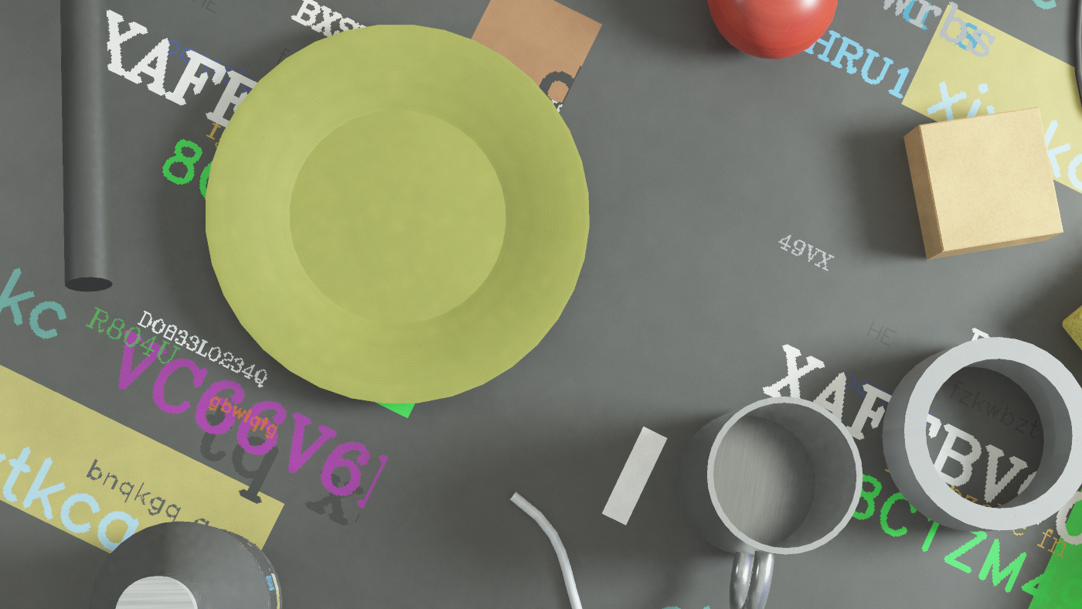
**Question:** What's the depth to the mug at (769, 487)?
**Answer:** 1.172 m

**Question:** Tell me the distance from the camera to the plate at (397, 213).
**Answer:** 1.172 m

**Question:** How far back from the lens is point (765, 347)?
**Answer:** 1.184 m

